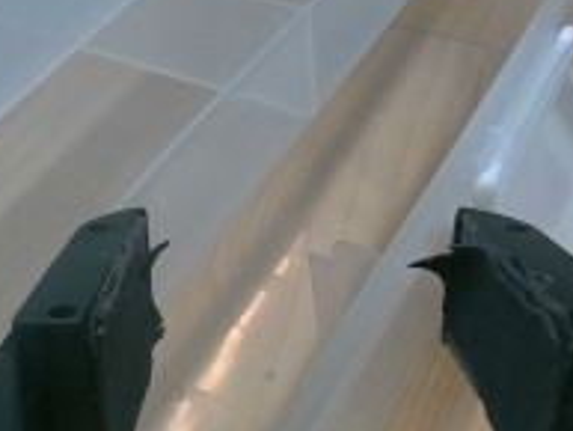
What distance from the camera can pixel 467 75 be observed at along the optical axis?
32.7 centimetres

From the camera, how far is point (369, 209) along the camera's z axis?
27.5 centimetres

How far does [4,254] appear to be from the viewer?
27.5cm

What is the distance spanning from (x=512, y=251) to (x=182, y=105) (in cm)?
25.4

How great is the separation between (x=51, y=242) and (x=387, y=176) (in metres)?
0.150

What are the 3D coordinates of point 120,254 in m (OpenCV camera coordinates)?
(-0.024, 0.006, 0.093)

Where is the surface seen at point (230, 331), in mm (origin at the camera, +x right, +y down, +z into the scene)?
(-22, 44, 242)

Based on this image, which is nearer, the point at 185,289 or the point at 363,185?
the point at 185,289

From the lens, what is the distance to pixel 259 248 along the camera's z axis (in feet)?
0.876

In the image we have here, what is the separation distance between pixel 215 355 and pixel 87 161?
0.410 feet

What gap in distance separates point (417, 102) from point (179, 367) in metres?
0.171

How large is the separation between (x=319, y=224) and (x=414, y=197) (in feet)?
0.137

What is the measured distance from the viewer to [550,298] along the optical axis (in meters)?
0.082

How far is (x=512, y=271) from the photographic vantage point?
0.296ft

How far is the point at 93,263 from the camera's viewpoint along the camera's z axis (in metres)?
0.089

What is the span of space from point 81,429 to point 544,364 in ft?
0.192

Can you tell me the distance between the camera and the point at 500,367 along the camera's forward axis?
3.62 inches

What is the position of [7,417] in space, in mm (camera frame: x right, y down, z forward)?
(-28, 21, 63)

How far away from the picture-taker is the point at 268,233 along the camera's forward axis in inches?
10.71
